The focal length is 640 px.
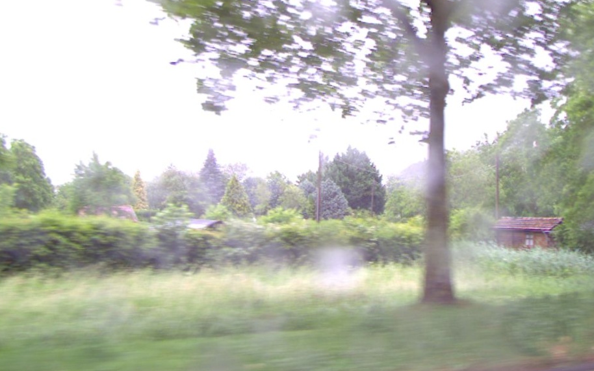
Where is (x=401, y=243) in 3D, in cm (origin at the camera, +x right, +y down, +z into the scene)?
(519, 277, 3116)

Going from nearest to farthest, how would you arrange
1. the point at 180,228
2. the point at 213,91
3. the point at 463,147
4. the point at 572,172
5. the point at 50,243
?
the point at 213,91
the point at 50,243
the point at 180,228
the point at 572,172
the point at 463,147

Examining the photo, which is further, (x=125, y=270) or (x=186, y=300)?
(x=125, y=270)

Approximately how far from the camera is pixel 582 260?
27573 millimetres

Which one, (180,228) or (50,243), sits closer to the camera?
(50,243)

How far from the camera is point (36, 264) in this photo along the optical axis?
20.8m

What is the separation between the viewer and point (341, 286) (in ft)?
69.2

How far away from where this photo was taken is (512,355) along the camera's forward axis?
6971 millimetres

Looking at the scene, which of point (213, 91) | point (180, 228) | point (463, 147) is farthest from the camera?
point (463, 147)

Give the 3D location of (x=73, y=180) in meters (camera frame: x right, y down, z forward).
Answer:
(-16.03, -0.30, 46.75)

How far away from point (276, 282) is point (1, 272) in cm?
879

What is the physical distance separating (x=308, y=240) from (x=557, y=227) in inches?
716

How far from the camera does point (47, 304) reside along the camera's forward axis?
1590 centimetres

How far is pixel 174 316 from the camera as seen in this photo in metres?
15.3

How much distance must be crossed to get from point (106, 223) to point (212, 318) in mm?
8509

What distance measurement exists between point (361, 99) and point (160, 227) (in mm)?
9599

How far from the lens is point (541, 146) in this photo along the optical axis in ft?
125

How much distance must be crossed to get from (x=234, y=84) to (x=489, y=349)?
29.8ft

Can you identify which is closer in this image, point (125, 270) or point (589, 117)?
point (125, 270)

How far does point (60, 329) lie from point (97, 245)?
844 centimetres

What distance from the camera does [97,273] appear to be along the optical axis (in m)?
22.3

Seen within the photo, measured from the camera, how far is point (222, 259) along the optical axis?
25.3 m

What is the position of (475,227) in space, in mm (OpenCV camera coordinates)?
(12035, 2708, 42555)
